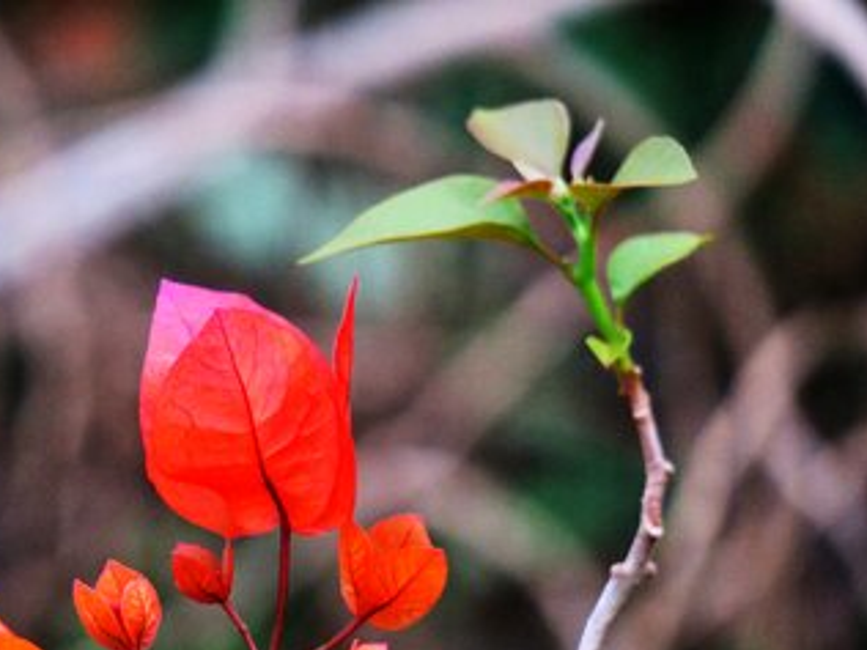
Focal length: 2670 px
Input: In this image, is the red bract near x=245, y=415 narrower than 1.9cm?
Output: No.
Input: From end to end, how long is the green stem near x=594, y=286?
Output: 2.9cm.
